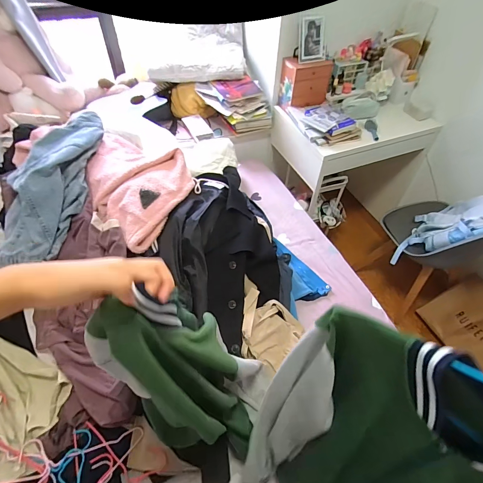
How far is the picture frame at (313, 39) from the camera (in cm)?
146.1
